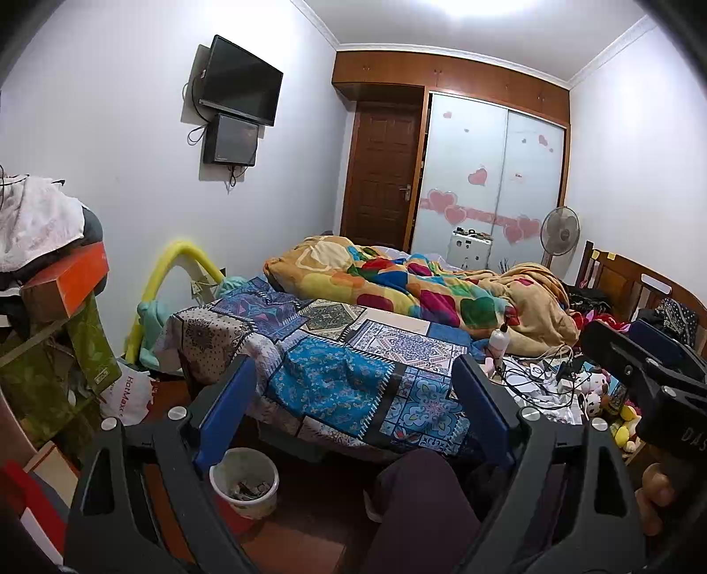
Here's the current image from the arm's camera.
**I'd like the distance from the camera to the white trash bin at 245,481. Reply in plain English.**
The depth of the white trash bin at 245,481 is 61.8 cm.

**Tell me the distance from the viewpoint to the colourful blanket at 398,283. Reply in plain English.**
From the lens, the colourful blanket at 398,283 is about 105.6 cm away.

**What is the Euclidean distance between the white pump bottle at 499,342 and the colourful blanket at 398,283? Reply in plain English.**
The actual distance between the white pump bottle at 499,342 and the colourful blanket at 398,283 is close to 45.2 cm.

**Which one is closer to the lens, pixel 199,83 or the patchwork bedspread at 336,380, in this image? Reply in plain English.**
Of the patchwork bedspread at 336,380 and pixel 199,83, the one nearer the lens is the patchwork bedspread at 336,380.

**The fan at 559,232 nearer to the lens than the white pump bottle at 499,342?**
No

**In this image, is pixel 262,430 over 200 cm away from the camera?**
No

